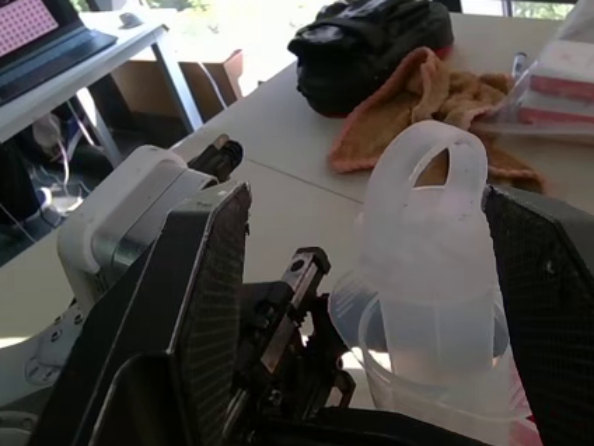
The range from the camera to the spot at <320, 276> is 19.3 cm.
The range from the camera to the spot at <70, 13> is 147.8 cm.
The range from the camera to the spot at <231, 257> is 8.6 cm.
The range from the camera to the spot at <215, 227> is 7.9 cm.
